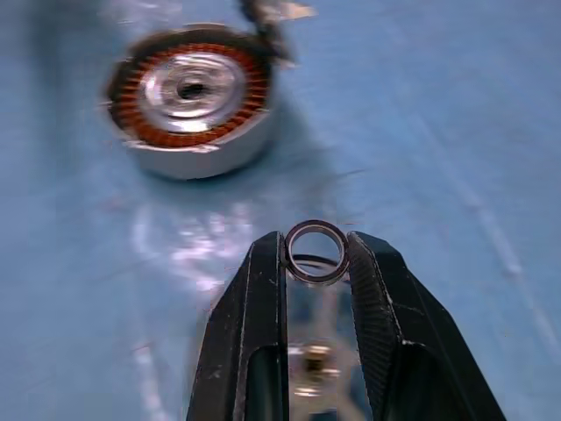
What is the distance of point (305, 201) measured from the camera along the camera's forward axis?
17.9cm

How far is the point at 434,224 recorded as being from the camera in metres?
0.176

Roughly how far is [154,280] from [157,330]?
23 mm

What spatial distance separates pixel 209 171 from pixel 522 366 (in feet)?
0.543

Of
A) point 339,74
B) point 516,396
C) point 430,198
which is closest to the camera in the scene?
point 516,396

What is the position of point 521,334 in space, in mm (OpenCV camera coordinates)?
(107, 54, 152)

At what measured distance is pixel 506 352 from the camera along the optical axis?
148 mm

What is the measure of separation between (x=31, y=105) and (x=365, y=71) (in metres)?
0.213

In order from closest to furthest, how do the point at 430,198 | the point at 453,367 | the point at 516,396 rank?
the point at 453,367 < the point at 516,396 < the point at 430,198

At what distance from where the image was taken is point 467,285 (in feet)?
0.533

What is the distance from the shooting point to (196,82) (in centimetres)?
18.7

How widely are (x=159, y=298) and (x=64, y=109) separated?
13.9 cm

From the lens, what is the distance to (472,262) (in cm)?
16.8

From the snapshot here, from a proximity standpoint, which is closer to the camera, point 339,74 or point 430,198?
point 430,198

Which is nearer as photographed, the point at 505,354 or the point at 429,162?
the point at 505,354

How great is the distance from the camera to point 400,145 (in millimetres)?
199

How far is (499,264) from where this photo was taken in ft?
0.550

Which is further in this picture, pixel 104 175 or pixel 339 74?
pixel 339 74

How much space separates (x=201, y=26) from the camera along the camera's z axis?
0.195 m

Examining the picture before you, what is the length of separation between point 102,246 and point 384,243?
0.140 m

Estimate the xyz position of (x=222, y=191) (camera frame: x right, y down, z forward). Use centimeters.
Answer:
(-2.9, -1.1, 18.2)

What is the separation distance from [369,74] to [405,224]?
11.0 cm

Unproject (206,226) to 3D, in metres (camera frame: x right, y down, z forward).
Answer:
(-0.036, 0.007, 0.173)
